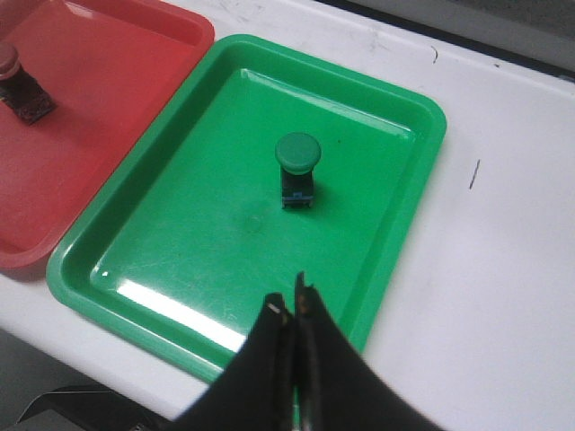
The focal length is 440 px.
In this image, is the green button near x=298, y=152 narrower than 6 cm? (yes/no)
Yes
